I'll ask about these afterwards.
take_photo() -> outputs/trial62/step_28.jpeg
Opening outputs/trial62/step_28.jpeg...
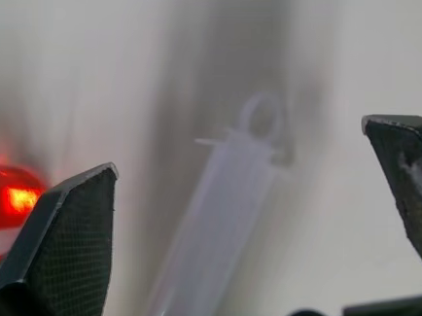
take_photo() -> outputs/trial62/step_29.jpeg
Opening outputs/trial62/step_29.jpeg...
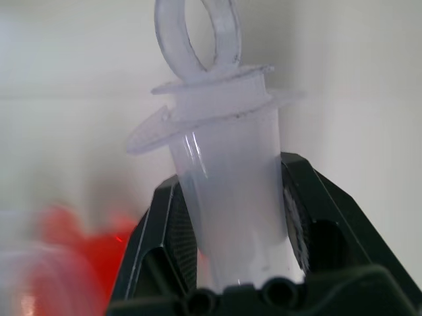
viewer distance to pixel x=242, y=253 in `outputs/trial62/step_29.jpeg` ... 0.083 metres
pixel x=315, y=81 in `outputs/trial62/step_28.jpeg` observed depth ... 0.205 metres
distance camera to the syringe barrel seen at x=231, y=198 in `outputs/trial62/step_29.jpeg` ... 0.077 metres
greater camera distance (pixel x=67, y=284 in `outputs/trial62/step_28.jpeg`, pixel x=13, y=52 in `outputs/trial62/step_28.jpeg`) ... pixel x=13, y=52 in `outputs/trial62/step_28.jpeg`
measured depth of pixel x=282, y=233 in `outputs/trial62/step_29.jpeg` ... 0.084 metres
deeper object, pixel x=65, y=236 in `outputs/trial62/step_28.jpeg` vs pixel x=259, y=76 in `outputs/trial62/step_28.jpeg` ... pixel x=259, y=76 in `outputs/trial62/step_28.jpeg`
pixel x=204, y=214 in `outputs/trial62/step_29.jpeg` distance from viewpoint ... 0.079 metres
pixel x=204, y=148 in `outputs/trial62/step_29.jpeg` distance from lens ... 0.072 metres
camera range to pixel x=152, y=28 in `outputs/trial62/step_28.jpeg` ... 0.236 metres
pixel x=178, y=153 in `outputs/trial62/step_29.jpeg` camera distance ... 0.073 metres
